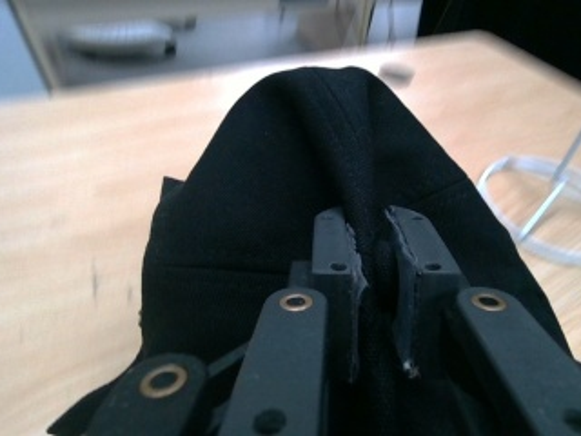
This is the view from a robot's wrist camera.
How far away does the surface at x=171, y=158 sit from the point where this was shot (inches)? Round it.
15 inches

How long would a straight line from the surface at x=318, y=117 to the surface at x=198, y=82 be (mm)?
396 millimetres

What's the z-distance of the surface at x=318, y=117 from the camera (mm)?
136 millimetres

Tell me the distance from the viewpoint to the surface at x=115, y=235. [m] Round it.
0.31 metres

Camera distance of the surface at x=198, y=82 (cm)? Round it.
49 centimetres

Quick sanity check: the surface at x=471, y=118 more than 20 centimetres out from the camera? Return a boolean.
true

